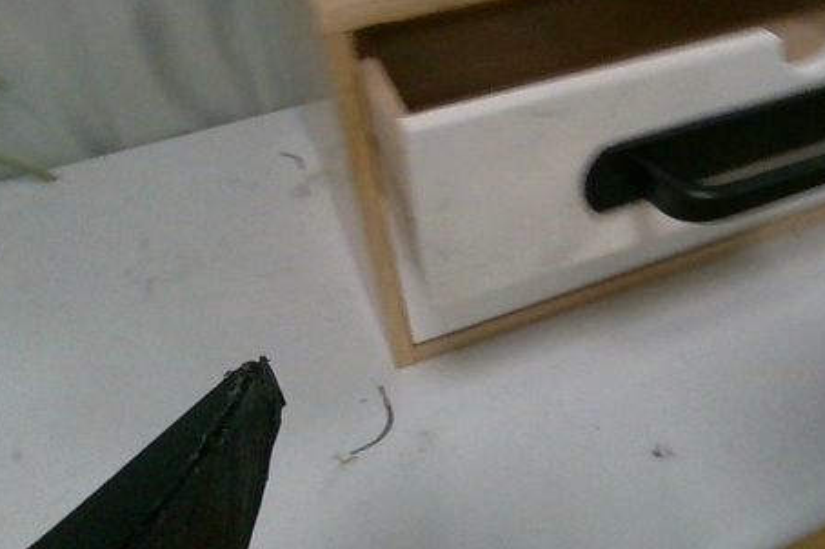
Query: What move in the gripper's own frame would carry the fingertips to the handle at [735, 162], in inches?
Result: 3.3 inches to the right, then 2.1 inches down, then 6.2 inches forward
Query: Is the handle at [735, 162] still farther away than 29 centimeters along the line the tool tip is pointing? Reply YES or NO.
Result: NO
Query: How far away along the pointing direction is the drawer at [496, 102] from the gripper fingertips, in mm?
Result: approximately 134 millimeters
